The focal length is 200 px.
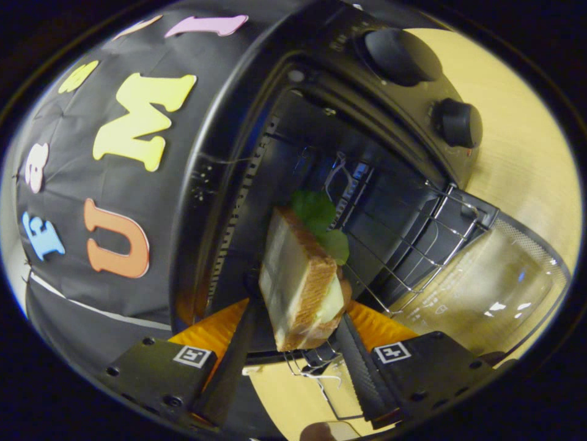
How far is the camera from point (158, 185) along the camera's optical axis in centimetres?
48.1

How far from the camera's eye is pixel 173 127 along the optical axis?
434 mm

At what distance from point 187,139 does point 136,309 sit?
79.4cm

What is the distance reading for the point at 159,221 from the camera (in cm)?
51.4

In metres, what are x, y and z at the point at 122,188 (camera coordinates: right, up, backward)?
(-0.536, 0.124, -0.450)

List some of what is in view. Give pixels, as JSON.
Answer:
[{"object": "black toaster oven", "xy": [238, 141]}, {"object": "small wire stand", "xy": [317, 367]}, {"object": "sandwich", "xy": [296, 282]}, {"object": "wire rack", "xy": [411, 247]}, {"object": "light wooden table", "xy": [526, 158]}]

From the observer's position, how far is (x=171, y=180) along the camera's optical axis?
48.6cm

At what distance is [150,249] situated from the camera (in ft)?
1.74

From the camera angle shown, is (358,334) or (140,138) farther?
(140,138)

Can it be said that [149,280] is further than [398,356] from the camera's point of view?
Yes

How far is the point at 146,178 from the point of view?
0.47m

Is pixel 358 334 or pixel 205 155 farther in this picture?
pixel 358 334

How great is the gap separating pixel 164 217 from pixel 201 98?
415 mm

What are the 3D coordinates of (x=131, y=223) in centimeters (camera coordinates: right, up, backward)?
(-52.0, -0.3, -49.0)

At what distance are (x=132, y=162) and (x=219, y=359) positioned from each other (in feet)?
2.13

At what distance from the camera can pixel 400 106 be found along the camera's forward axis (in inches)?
2.45

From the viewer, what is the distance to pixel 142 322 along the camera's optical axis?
576 mm

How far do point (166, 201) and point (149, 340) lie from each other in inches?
21.83
